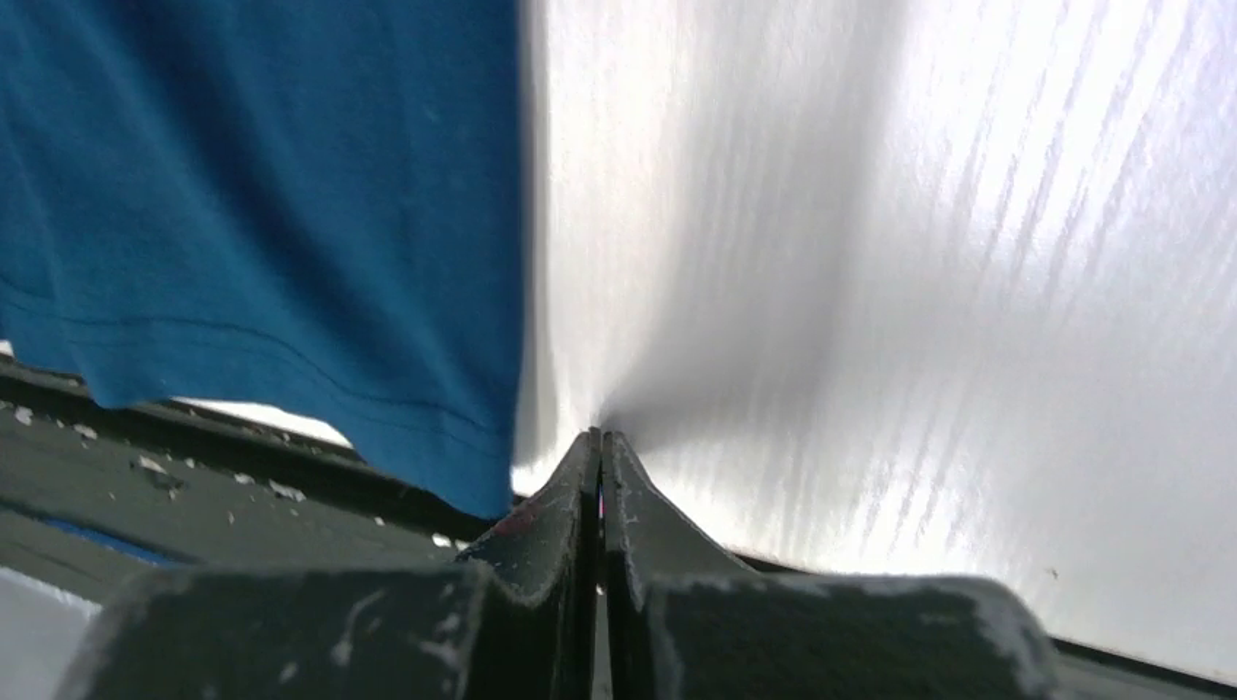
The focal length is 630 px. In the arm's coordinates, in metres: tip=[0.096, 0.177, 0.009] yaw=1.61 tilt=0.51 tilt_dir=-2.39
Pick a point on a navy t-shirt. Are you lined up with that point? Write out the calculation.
Navy t-shirt: pixel (260, 146)
Where the gripper would land: (602, 441)
Error right in the image ≈ -0.080 m
Error up in the image ≈ 0.062 m
Image right, in the arm's axes = (cos(yaw), sin(yaw)) = (cos(1.61), sin(1.61)) = (-0.039, 0.999)
Image up, in the arm's axes = (-sin(yaw), cos(yaw)) = (-0.999, -0.039)
Move = error right * image right + error up * image up = -0.080 * (-0.039, 0.999) + 0.062 * (-0.999, -0.039) = (-0.059, -0.082) m
Target = tip + move = (0.096, 0.177) + (-0.059, -0.082) = (0.037, 0.095) m
Length of the move = sqrt((-0.059)^2 + (-0.082)^2) = 0.101 m
Lined up (within 0.02 m)? 0.101 >= 0.02, so no
